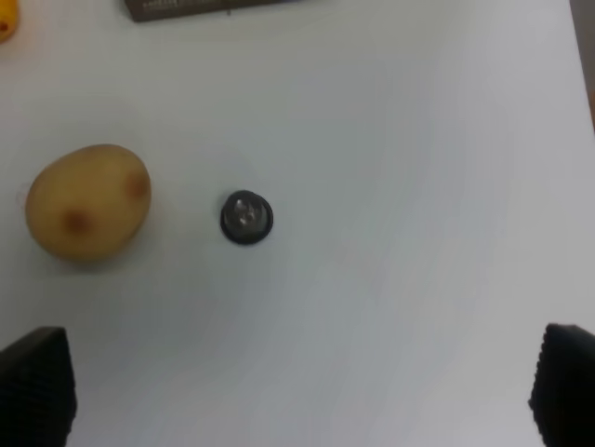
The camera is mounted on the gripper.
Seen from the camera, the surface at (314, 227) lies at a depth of 37.2 centimetres.
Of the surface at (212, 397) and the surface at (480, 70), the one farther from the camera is the surface at (480, 70).
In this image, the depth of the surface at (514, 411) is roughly 34.2 centimetres.
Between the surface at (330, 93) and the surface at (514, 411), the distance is 23.8 centimetres.
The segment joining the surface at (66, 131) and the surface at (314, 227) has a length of 18.1 centimetres.
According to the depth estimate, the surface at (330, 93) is 40.2 centimetres from the camera.
